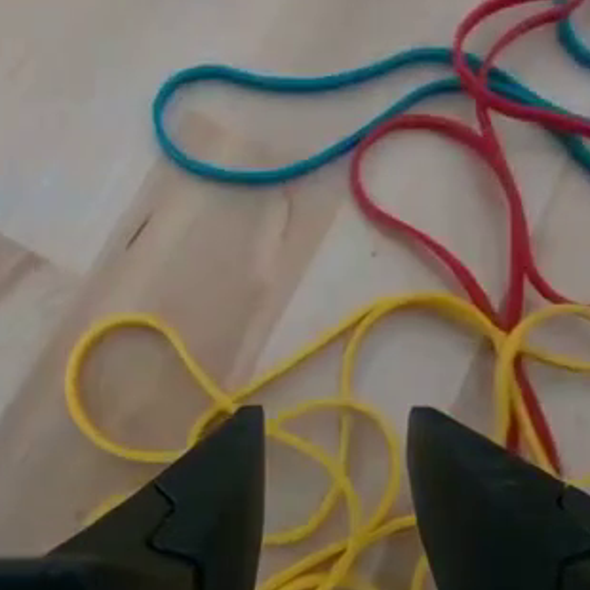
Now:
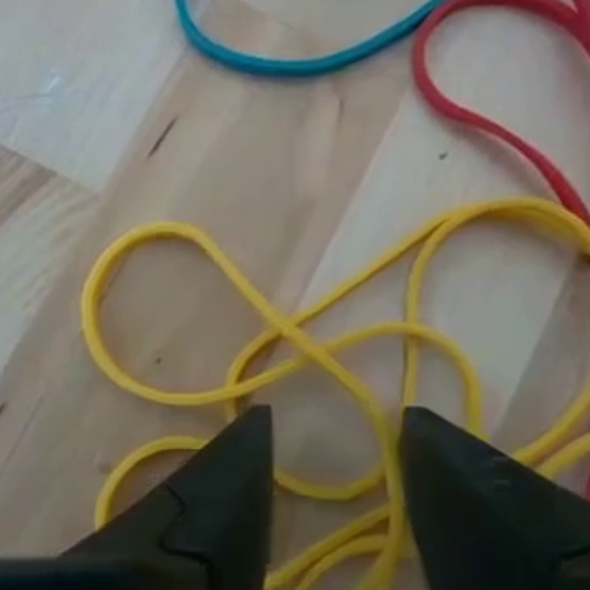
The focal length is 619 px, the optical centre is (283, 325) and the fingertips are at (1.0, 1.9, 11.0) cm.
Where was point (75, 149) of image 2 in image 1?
[63, 238]
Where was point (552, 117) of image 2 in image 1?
[463, 224]
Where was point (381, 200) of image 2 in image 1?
[321, 290]
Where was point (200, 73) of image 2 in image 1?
[171, 179]
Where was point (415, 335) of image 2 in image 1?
[349, 407]
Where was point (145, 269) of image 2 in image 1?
[116, 353]
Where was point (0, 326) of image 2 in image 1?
out of view
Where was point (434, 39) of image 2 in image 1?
[369, 155]
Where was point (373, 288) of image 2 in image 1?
[313, 365]
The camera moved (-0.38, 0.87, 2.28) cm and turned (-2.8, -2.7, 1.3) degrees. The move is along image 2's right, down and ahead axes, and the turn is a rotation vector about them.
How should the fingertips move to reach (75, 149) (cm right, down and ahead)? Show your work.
In image 1: (63, 238)
Lens distortion: small
With the camera's turn undone = (63, 238) rotated by (2.8, 2.7, -1.3) degrees = (92, 213)
Shift in y = 213 - 149 = 64 px
Pixels from centre = 213 - 325 = -112 px
Depth = (focal length * move down - pixels from centre * move ahead) / shift = (619 * 0.87 - (-112) * 2.28) / 64 = (538.53 - (-255.36)) / 64 = 793.89 / 64 = 12.4 cm
Right of the camera = (x - centre x) * depth / focal length = (75 - 283) * 12.4 / 619 = -4.2 cm
Down from the camera = (y - centre y) * depth / focal length = (149 - 325) * 12.4 / 619 = -3.5 cm
From the fingertips = (right, down, depth) - fingertips = (-4.2, -3.5, 12.4) - (1.0, 1.9, 11.0) = (-5.2, -5.4, 1.4) cm
Would closing now pinch that exact spot? no
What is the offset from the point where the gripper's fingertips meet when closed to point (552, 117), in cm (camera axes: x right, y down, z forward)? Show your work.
In image 1: (463, 224)
Lens distortion: small
With the camera's turn undone = (463, 224) rotated by (2.8, 2.7, -1.3) degrees = (494, 186)
Shift in y = 186 - 117 = 69 px
Pixels from centre = 186 - 325 = -139 px
Depth = (focal length * move down - pixels from centre * move ahead) / shift = (619 * 0.87 - (-139) * 2.28) / 69 = (538.53 - (-316.92)) / 69 = 855.45 / 69 = 12.4 cm
Right of the camera = (x - centre x) * depth / focal length = (552 - 283) * 12.4 / 619 = 5.4 cm
Down from the camera = (y - centre y) * depth / focal length = (117 - 325) * 12.4 / 619 = -4.2 cm
From the fingertips = (right, down, depth) - fingertips = (5.4, -4.2, 12.4) - (1.0, 1.9, 11.0) = (4.4, -6.1, 1.4) cm
Would closing now pinch that exact spot? no
